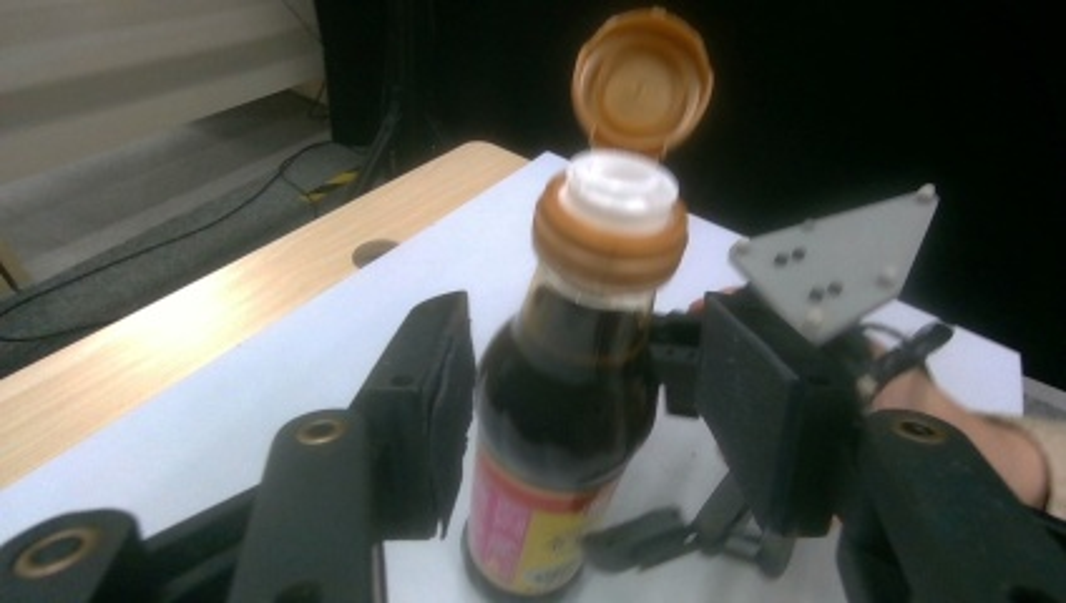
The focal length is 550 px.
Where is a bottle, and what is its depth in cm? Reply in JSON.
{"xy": [566, 390], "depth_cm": 16.7}
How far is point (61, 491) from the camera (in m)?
0.289
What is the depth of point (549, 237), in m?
0.138
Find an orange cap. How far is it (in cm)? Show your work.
Position in the image: (642, 84)
Edges: (575, 65), (710, 96)
Span in the image = sqrt((710 - 575)**2 + (96 - 65)**2) = 139 px
Physical span ~ 3.9 cm
Distance from the camera = focal length * physical span / span in the image = 550 * 3.9 / 139 = 15.4 cm
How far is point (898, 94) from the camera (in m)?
0.665
